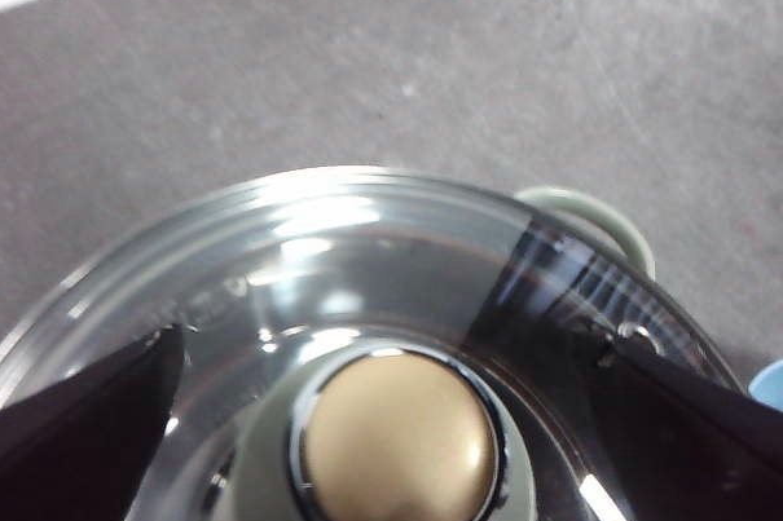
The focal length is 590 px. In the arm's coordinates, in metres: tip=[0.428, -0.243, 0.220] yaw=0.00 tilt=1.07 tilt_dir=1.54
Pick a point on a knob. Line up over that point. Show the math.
Knob: pixel (397, 442)
Spot straight below the gripper: (381, 375)
Error right in the picture: about 0.003 m
Error up in the picture: about -0.014 m
Picture right, in the arm's axes = (cos(yaw), sin(yaw)) = (cos(0.00), sin(0.00)) = (1.000, 0.000)
Picture up, in the arm's axes = (-sin(yaw), cos(yaw)) = (0.000, 1.000)
Move = error right * picture right + error up * picture up = 0.003 * (1.000, 0.000) + (-0.014) * (0.000, 1.000) = (0.003, -0.014) m
Target = tip + move = (0.428, -0.243) + (0.003, -0.014) = (0.431, -0.257) m
Length of the move = sqrt(0.003^2 + (-0.014)^2) = 0.014 m
Already lined up (within 0.02 m)? 0.014 < 0.02, so yes
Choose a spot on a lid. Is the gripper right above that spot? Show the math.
Lid: pixel (344, 234)
Spot straight below the gripper: (381, 375)
Error right in the picture: about -0.011 m
Error up in the picture: about 0.084 m
Picture right, in the arm's axes = (cos(yaw), sin(yaw)) = (cos(0.00), sin(0.00)) = (1.000, 0.000)
Picture up, in the arm's axes = (-sin(yaw), cos(yaw)) = (0.000, 1.000)
Move = error right * picture right + error up * picture up = -0.011 * (1.000, 0.000) + 0.084 * (0.000, 1.000) = (-0.011, 0.084) m
Target = tip + move = (0.428, -0.243) + (-0.011, 0.084) = (0.417, -0.159) m
Length of the move = sqrt((-0.011)^2 + 0.084^2) = 0.085 m
Lined up (within 0.02 m)? 0.085 >= 0.02, so no
